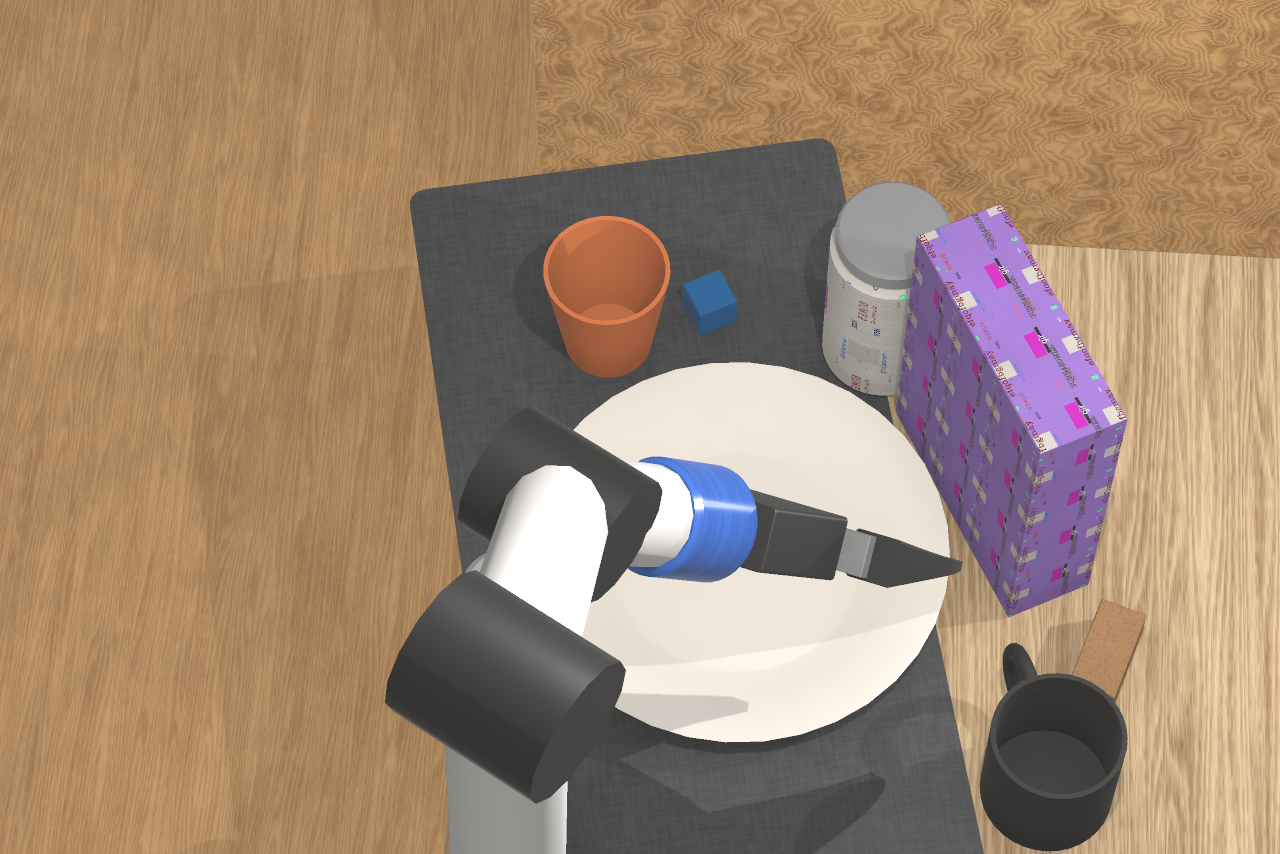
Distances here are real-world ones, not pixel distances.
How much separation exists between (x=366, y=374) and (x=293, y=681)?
0.311m

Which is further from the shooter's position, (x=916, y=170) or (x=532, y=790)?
(x=916, y=170)

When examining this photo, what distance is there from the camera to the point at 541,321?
2.353 meters

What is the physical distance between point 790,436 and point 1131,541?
0.734 feet

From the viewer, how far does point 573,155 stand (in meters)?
2.788

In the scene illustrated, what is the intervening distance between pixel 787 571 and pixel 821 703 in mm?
480

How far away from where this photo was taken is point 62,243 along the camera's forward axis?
3372mm

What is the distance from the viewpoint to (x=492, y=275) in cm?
236.9

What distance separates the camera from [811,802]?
2.191m

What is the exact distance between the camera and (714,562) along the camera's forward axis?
5.586 ft

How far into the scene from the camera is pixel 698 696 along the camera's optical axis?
2.213 meters

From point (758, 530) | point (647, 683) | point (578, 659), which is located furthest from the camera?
point (647, 683)

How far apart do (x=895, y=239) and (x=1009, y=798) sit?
34.6 centimetres

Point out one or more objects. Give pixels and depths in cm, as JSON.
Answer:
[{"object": "box", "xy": [1007, 409], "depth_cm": 209.0}]

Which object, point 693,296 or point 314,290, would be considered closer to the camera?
point 693,296

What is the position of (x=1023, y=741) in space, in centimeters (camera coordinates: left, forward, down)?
(-23.3, 220.7, 19.1)

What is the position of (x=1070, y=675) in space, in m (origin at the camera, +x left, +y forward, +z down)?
(-0.254, 2.143, 0.146)

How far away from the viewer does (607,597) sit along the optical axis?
2.250 metres
